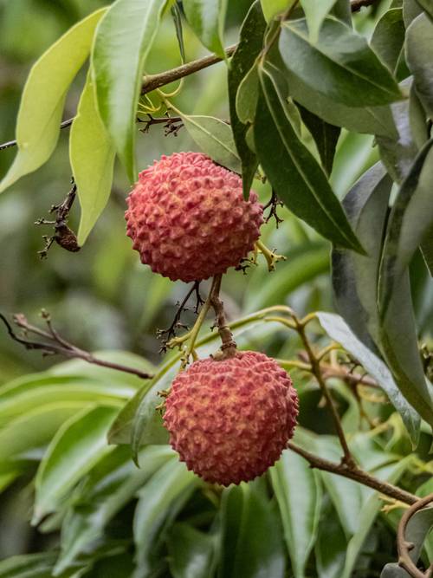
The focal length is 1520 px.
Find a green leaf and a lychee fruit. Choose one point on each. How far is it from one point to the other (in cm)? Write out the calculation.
Green leaf: pixel (296, 165), depth ≈ 34.9 cm
Lychee fruit: pixel (190, 217), depth ≈ 37.8 cm
Difference in the image plane ≈ 2.7 cm
Depth difference = 37.8 − 34.9 = 2.9 cm
Straight-line distance = √(difference in the image plane² + depth difference²) = √(2.7² + 2.9²) = 4.0 cm
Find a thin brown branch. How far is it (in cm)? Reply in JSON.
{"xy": [355, 475], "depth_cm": 43.8}
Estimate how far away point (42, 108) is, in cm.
36.9
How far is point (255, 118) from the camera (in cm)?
35.4
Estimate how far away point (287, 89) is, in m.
0.359
